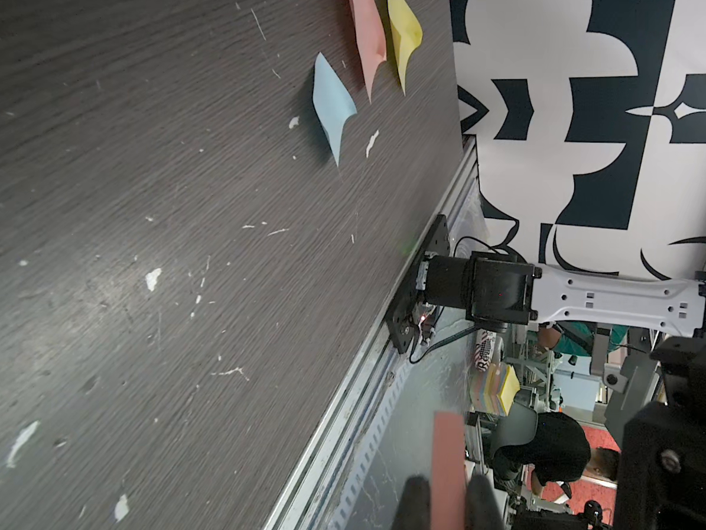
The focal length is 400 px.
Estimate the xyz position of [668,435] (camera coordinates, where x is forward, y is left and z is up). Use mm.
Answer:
(114, -107, -55)

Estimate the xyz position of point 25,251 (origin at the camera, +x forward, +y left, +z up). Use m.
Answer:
(0.178, 0.117, 0.004)

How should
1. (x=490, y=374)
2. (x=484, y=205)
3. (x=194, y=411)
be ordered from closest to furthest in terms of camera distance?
(x=194, y=411), (x=484, y=205), (x=490, y=374)

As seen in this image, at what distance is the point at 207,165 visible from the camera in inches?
9.42

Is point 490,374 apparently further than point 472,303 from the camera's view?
Yes

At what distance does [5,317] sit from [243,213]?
11.7 centimetres

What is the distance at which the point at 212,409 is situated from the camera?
0.849ft

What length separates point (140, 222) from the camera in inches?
8.38

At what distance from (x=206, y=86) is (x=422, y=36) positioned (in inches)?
12.85

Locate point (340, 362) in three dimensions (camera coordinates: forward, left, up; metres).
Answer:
(0.378, 0.008, -0.085)

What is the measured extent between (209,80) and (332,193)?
0.127 meters

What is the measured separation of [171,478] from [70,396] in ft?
0.245

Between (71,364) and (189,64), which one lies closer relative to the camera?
(71,364)

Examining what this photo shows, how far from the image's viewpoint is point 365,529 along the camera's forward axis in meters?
0.451

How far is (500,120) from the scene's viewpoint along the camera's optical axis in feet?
2.189

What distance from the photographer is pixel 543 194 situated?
2.308 feet

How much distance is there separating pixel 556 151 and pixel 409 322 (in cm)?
41.6

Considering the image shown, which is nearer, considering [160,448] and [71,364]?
[71,364]

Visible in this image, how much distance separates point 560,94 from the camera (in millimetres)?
591

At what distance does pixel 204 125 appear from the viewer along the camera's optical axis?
0.236 meters

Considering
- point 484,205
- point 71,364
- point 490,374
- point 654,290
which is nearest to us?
point 71,364

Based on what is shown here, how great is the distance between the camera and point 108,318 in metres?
0.205

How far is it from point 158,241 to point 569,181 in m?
0.673
